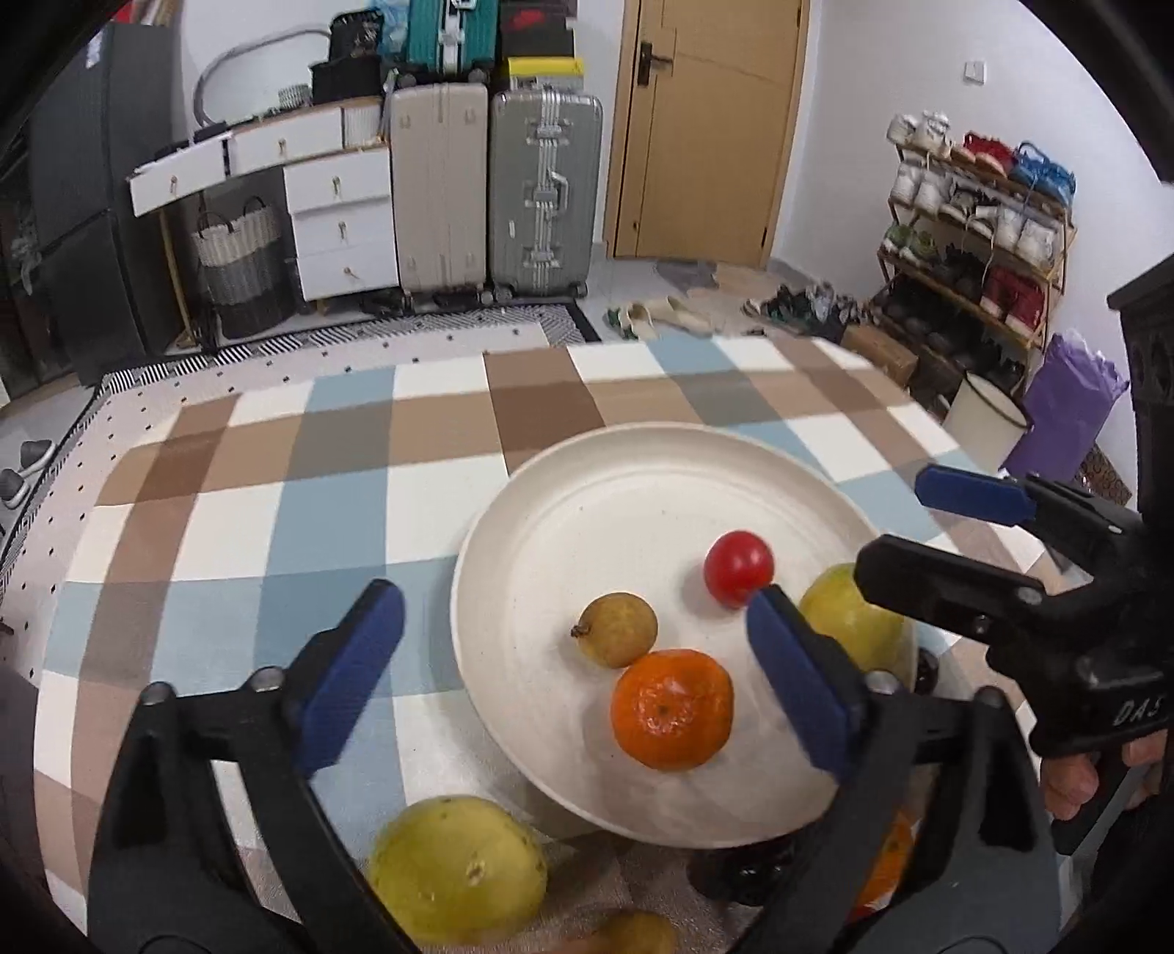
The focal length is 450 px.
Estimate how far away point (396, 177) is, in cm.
109.7
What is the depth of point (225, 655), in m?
0.141
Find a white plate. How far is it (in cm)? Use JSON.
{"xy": [624, 470], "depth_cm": 23.1}
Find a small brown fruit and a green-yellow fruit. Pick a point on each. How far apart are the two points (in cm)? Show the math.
Small brown fruit: at (615, 630), depth ≈ 15.1 cm
Green-yellow fruit: at (855, 617), depth ≈ 13.1 cm
Gap in the image plane ≈ 8.6 cm
Depth gap = 15.1 - 13.1 = 2.0 cm
Distance = sqrt(gap in the image plane^2 + depth gap^2) = sqrt(8.6^2 + 2.0^2) = 8.8 cm
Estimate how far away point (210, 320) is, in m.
1.275
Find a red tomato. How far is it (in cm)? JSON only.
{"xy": [738, 569], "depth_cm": 17.4}
